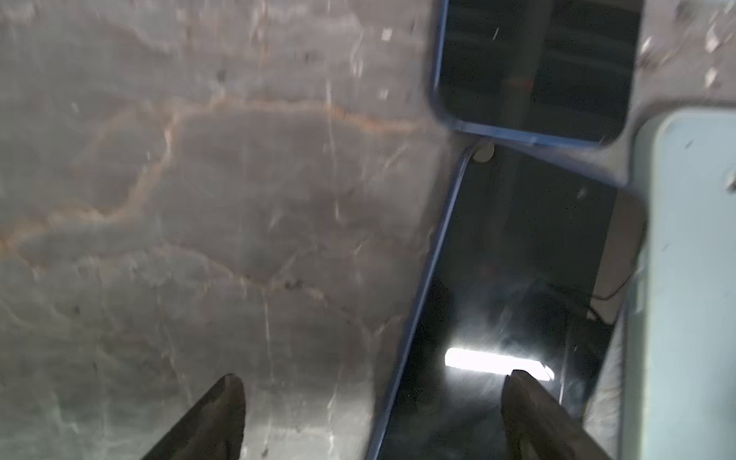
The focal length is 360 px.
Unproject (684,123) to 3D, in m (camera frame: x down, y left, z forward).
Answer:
(-0.039, -0.122, 0.133)

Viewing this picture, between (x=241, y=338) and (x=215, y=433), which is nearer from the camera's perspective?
(x=215, y=433)

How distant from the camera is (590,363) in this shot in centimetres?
13.5

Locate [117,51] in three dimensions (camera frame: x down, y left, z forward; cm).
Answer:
(-5.2, 7.8, 10.9)

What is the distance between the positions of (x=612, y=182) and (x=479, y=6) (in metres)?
0.07

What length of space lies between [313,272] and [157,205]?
5.3 cm

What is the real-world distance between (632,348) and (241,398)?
14.2cm

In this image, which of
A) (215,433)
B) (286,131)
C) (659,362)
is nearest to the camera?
(215,433)

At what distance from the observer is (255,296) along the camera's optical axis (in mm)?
123

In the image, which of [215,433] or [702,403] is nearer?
[215,433]

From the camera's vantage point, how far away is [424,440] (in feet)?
0.44

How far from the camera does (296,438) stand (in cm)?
13.0

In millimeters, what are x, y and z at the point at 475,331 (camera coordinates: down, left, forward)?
(33, -39, 132)

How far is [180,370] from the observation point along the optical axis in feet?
0.40

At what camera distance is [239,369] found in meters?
0.12

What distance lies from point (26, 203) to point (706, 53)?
243 millimetres

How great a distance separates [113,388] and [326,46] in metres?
0.12

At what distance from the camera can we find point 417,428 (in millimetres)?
134

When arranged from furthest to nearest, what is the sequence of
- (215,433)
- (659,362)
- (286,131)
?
(659,362), (286,131), (215,433)

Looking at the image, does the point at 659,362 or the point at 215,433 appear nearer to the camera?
the point at 215,433

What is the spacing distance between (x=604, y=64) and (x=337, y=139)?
3.81 inches

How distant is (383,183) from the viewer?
4.85 inches

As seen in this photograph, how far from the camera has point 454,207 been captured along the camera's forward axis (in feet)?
0.41
